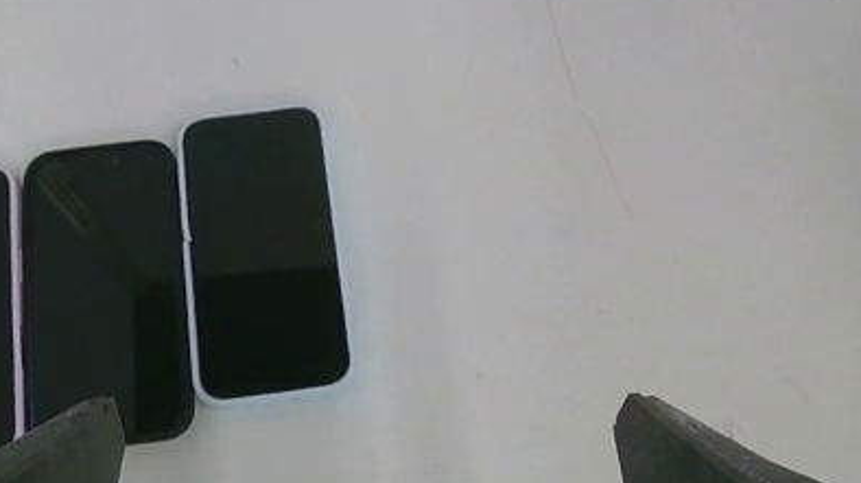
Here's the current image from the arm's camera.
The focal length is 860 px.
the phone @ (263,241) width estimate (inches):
2.8
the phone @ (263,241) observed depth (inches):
16.3
